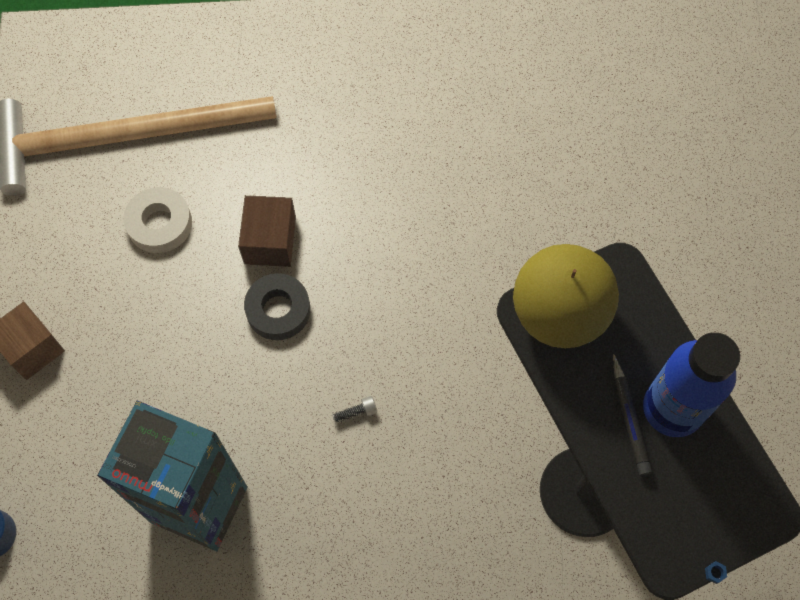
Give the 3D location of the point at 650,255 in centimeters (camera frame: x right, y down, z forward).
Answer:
(27.0, -4.8, 115.7)

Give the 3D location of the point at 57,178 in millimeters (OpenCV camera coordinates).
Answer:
(-381, -135, 1194)

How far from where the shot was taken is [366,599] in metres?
1.02

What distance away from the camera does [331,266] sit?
1152mm

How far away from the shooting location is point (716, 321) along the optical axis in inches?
44.37

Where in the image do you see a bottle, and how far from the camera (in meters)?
(692, 384), 0.704 meters

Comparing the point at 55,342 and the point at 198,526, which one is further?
the point at 55,342

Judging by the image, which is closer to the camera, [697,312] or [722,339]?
[722,339]

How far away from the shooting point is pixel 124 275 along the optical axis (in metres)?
1.15

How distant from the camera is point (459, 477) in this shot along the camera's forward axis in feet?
3.49

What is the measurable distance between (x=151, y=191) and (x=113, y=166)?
0.07 metres

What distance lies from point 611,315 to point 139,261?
579 millimetres

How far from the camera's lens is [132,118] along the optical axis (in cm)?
119.6

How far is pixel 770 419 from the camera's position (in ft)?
3.56

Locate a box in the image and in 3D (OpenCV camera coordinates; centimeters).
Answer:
(175, 475), at (-18.0, 14.1, 86.2)

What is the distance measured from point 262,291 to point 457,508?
300 mm

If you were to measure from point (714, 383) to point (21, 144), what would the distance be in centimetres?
82.1

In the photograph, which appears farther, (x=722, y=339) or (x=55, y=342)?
(x=55, y=342)

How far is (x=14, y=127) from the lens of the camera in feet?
3.91
